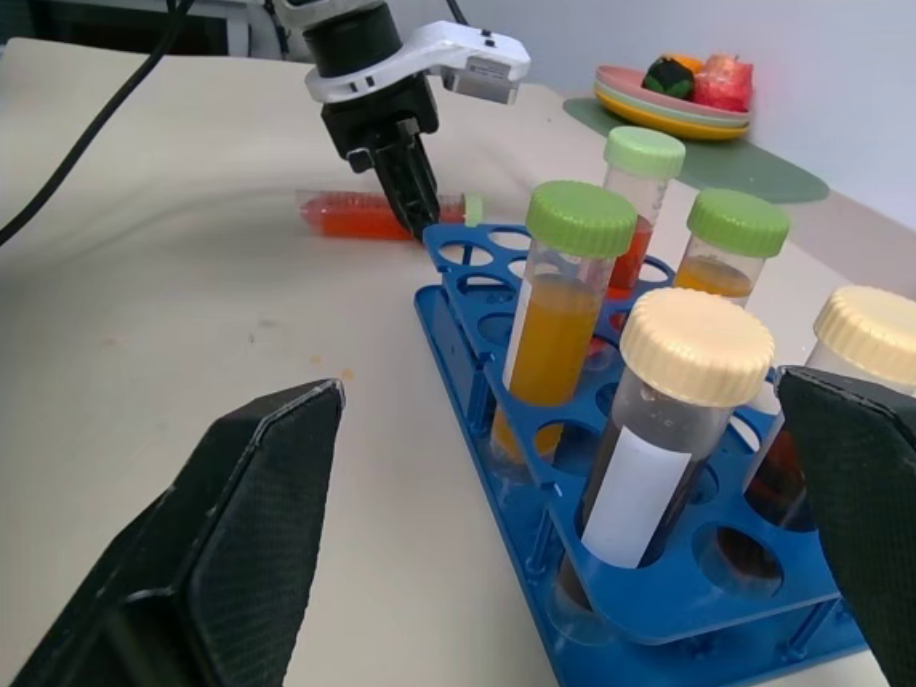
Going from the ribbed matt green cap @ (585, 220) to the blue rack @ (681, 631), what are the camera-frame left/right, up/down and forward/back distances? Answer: Right: 22 mm, down: 111 mm, back: 25 mm
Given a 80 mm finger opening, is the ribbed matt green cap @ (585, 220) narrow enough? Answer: Yes
